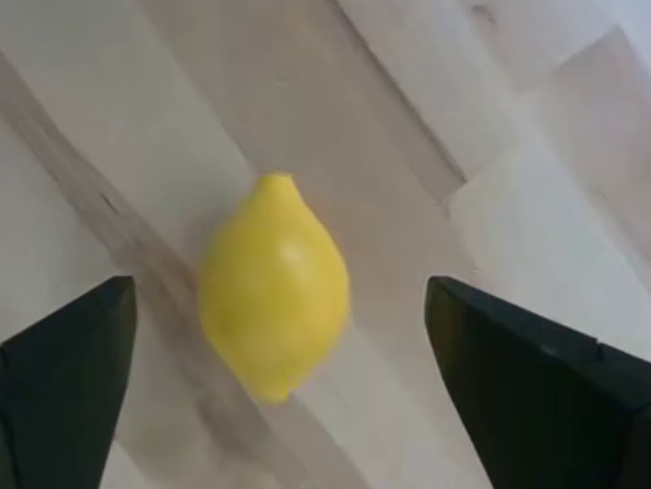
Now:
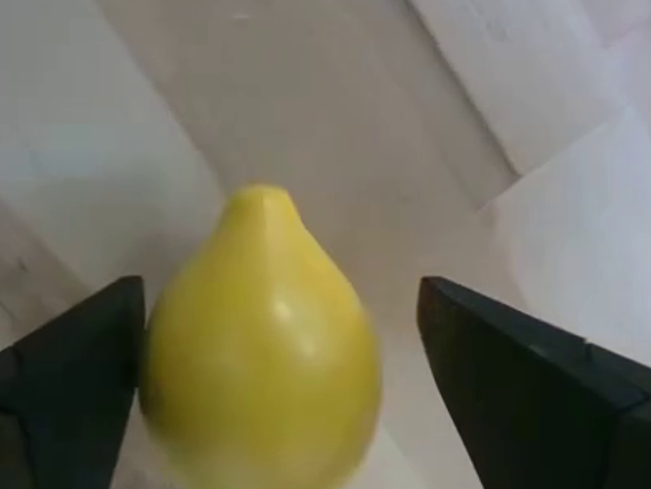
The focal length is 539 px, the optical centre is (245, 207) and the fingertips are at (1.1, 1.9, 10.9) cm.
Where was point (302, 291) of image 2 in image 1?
[298, 241]
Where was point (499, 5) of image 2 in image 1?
[444, 69]
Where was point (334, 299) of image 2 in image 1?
[319, 247]
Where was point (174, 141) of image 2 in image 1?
[233, 157]
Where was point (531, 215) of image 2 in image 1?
[475, 208]
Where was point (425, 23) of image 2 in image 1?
[396, 85]
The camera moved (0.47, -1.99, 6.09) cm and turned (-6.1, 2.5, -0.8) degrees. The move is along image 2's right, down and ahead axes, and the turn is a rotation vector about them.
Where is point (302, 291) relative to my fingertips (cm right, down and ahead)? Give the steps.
Match in image 1: (298, 241)
Lens distortion: small
With the camera's turn undone = (298, 241) rotated by (6.1, -2.5, 0.8) degrees = (274, 184)
Disparity in y = 184 - 291 = -107 px
Pixels from centre = 184 - 207 = -23 px
Depth = (focal length * move down - pixels from centre * move ahead) / disparity = (539 * (-1.99) - (-23) * 6.09) / (-107) = (-1072.61 - (-140.07)) / (-107) = -932.54 / (-107) = 8.7 cm
Right of the camera = (x - centre x) * depth / focal length = (302 - 245) * 8.7 / 539 = 0.9 cm
Down from the camera = (y - centre y) * depth / focal length = (291 - 207) * 8.7 / 539 = 1.4 cm
From the fingertips = (right, down, depth) - fingertips = (0.9, 1.4, 8.7) - (1.1, 1.9, 10.9) = (-0.2, -0.5, -2.2) cm
Would the fingertips close on that exact spot? maybe
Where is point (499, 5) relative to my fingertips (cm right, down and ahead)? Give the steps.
Match in image 1: (444, 69)
Lens distortion: small
With the camera's turn undone = (444, 69) rotated by (6.1, -2.5, 0.8) degrees = (426, 11)
Disparity in x = 426 - 499 = -73 px
Pixels from centre = 426 - 245 = 181 px
Depth = (focal length * move right - pixels from centre * move ahead) / disparity = (539 * 0.47 - 181 * 6.09) / (-73) = (253.33 - 1102.29) / (-73) = -848.96 / (-73) = 11.6 cm
Right of the camera = (x - centre x) * depth / focal length = (499 - 245) * 11.6 / 539 = 5.5 cm
Down from the camera = (y - centre y) * depth / focal length = (5 - 207) * 11.6 / 539 = -4.3 cm
From the fingertips = (right, down, depth) - fingertips = (5.5, -4.3, 11.6) - (1.1, 1.9, 10.9) = (4.4, -6.2, 0.7) cm
Would the fingertips close on that exact spot? no
